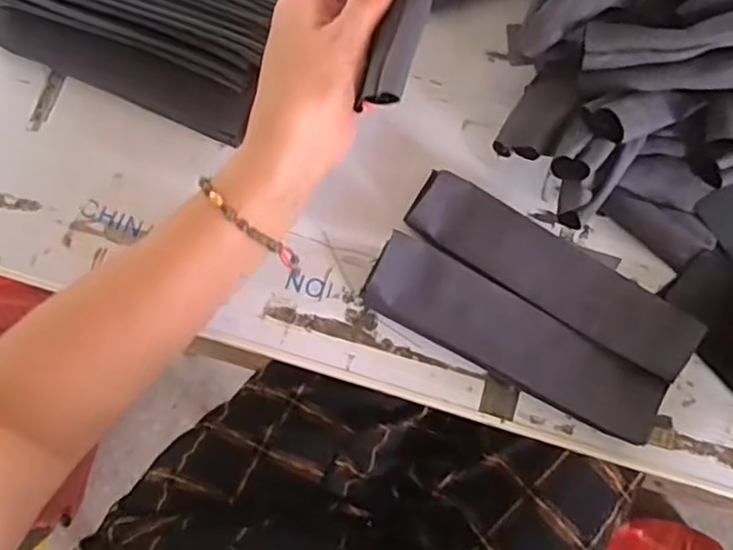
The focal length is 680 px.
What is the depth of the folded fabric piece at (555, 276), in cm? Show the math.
Edge pixels: (420, 193), (690, 357)
Physical size ≈ 19.7 cm
Apparent size = √((690 - 420)² + (357 - 193)²) = 316 px
Distance = focal length × physical size / apparent size = 680 × 19.7 / 316 = 42.4 cm
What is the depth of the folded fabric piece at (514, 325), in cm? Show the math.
Edge pixels: (375, 263), (656, 413)
Physical size ≈ 19.4 cm
Apparent size = √((656 - 375)² + (413 - 263)²) = 319 px
Distance = focal length × physical size / apparent size = 680 × 19.4 / 319 = 41.4 cm
